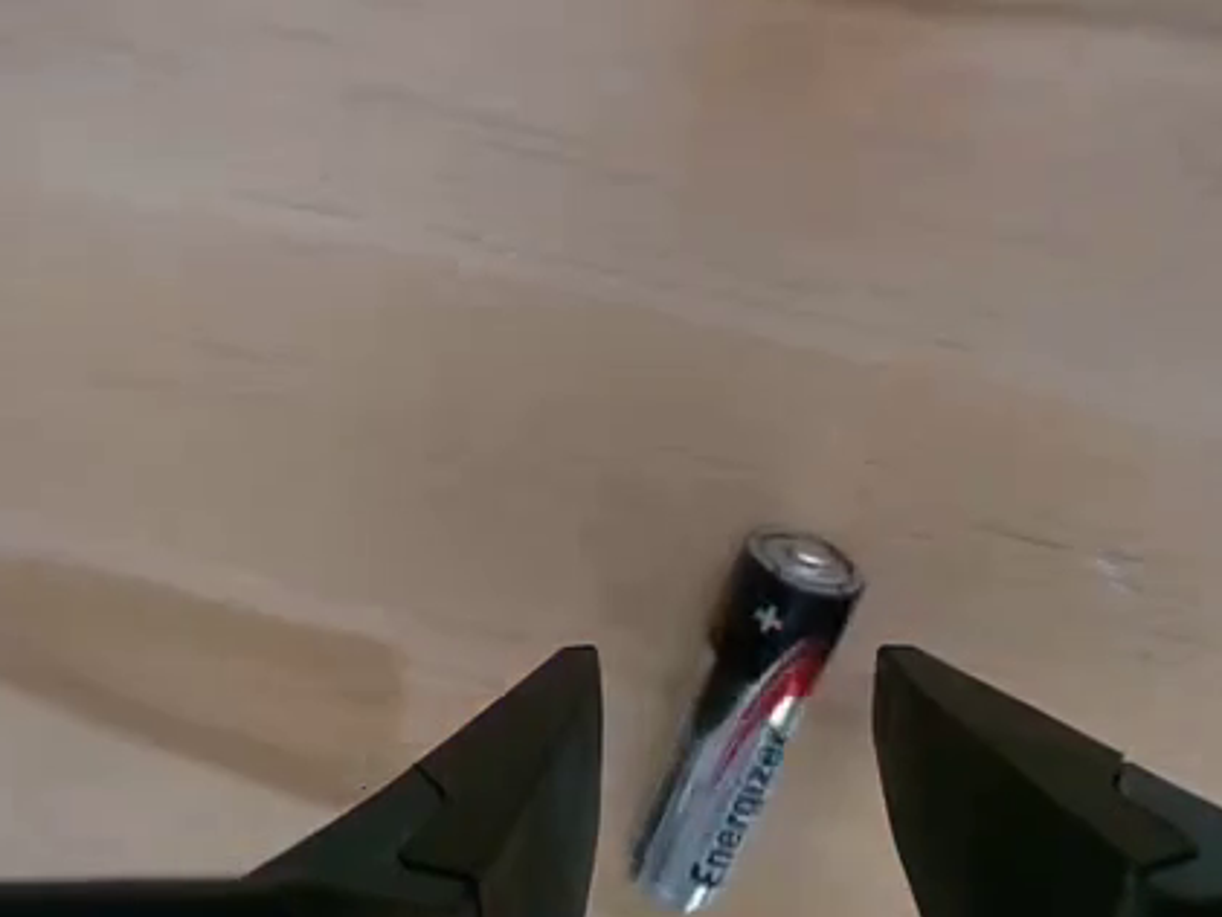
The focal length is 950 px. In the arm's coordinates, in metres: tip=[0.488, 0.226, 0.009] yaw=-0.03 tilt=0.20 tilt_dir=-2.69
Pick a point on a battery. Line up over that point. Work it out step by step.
Battery: pixel (796, 581)
Where the gripper would land: (760, 658)
Error right in the picture ~ 0.004 m
Error up in the picture ~ 0.011 m
Picture right, in the arm's axes = (cos(yaw), sin(yaw)) = (cos(-0.03), sin(-0.03)) = (1.000, -0.030)
Picture up, in the arm's axes = (-sin(yaw), cos(yaw)) = (0.030, 1.000)
Move = error right * picture right + error up * picture up = 0.004 * (1.000, -0.030) + 0.011 * (0.030, 1.000) = (0.004, 0.011) m
Goal = tip + move = (0.488, 0.226) + (0.004, 0.011) = (0.492, 0.237) m
Distance to move = sqrt(0.004**2 + 0.011**2) = 0.012 m
Already lined up (within 0.02 m)? 0.012 < 0.02, so yes
